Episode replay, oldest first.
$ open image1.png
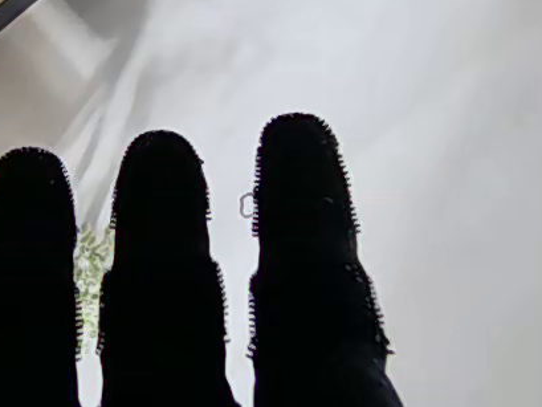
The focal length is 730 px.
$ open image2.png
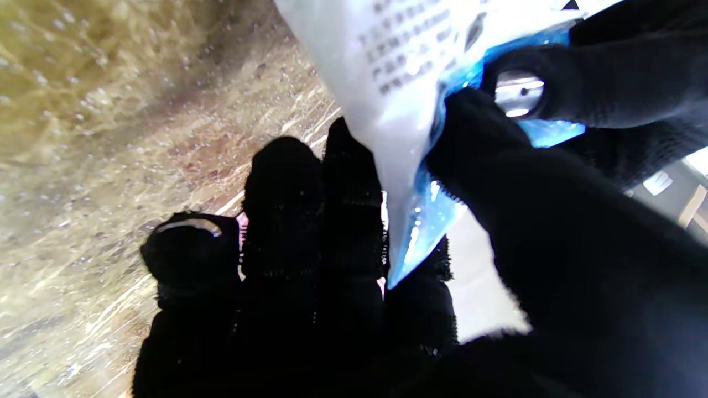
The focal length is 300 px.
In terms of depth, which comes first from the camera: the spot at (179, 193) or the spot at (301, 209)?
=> The spot at (301, 209).
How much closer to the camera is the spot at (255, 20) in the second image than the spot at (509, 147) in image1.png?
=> 56 cm.
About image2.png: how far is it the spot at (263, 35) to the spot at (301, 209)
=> Approx. 6 cm.
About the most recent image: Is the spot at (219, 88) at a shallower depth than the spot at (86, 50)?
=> No.
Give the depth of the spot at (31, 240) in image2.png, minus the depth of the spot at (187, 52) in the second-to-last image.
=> -51 cm.
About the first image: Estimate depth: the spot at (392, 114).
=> Approx. 64 cm.
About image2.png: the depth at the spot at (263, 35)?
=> Approx. 9 cm.
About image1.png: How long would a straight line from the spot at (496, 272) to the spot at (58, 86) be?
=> Approx. 40 cm.
